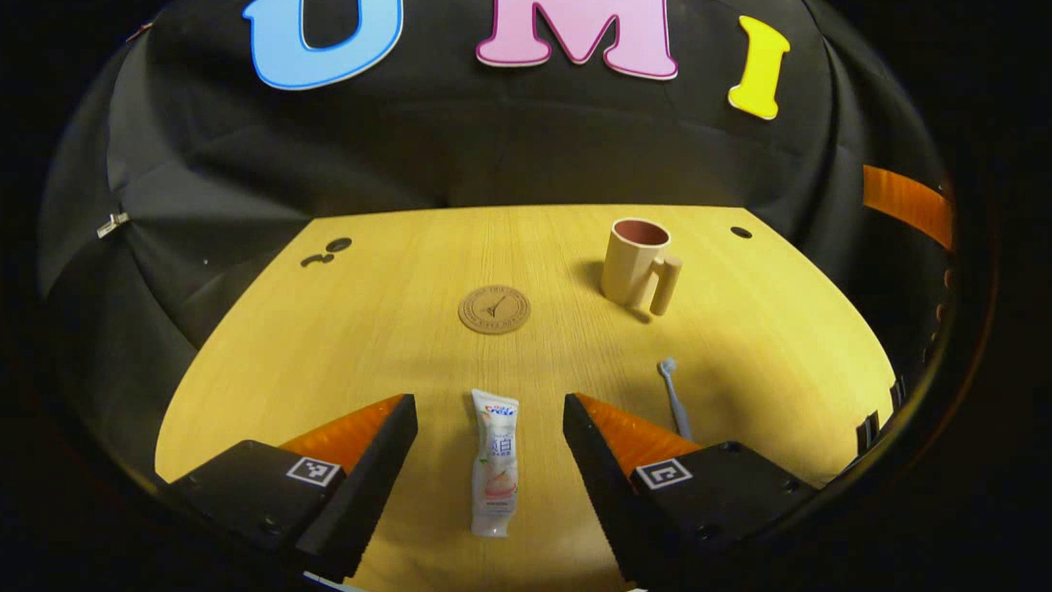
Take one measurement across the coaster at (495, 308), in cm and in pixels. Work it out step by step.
True size ~ 8.8 cm
Edges: (459, 314), (529, 306)
Size in pixels = sqrt((529 - 459)**2 + (314 - 306)**2) = 70 px
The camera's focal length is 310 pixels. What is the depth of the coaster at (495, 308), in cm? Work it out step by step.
Distance = focal length * true size / size in pixels = 310 * 8.8 / 70 = 39.0 cm
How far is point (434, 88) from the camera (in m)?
0.42
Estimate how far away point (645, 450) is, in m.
0.09
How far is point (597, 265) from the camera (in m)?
0.45
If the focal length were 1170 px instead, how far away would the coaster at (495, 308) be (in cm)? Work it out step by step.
Distance = focal length * true size / size in pixels = 1170 * 8.8 / 70 = 147.1 cm
